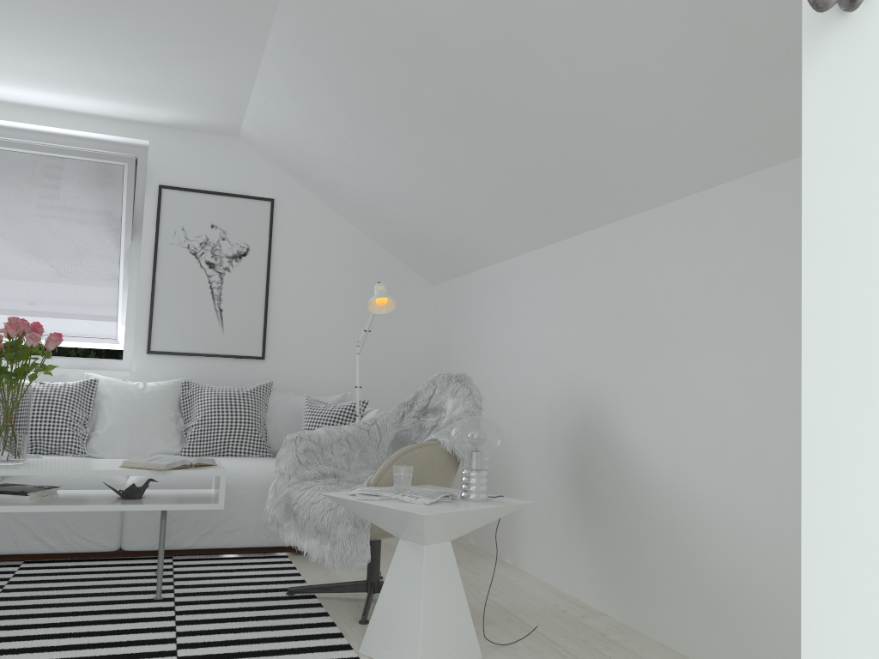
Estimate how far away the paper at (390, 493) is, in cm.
255.4
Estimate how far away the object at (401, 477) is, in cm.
255.7
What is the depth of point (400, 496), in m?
2.546
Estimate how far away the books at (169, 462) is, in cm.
323.5
